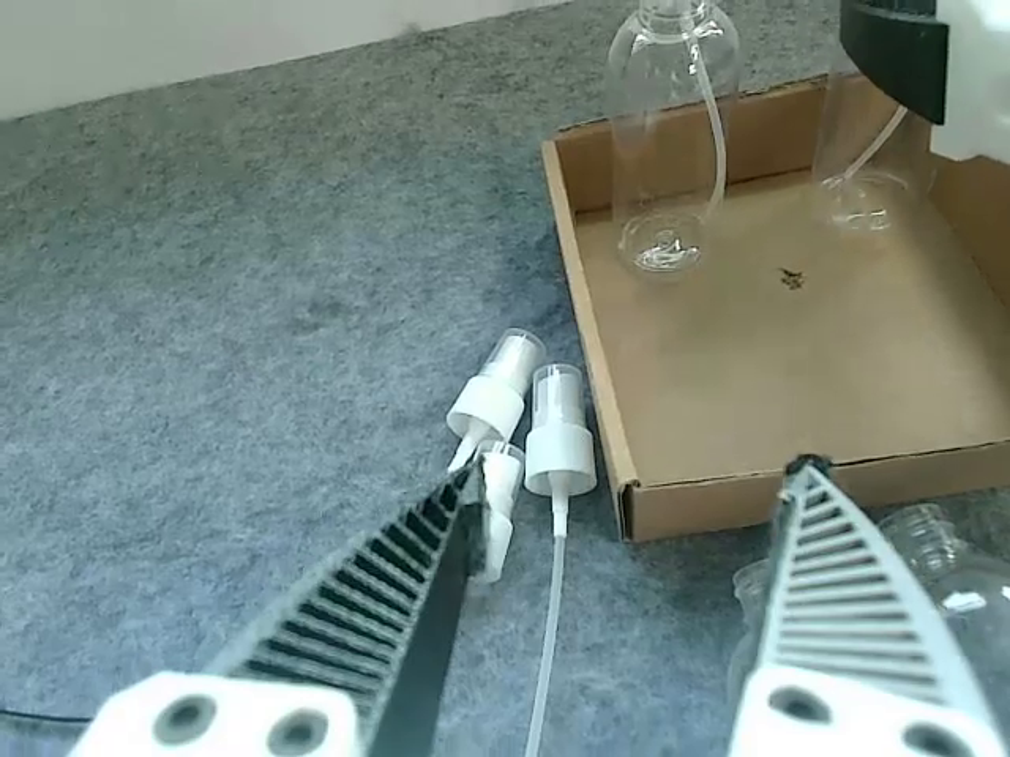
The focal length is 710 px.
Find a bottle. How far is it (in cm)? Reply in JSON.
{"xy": [674, 51], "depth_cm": 21.3}
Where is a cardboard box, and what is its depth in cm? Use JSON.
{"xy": [734, 369], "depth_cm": 25.1}
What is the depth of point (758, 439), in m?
0.234
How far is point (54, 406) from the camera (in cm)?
29.4
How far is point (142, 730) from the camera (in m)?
0.072
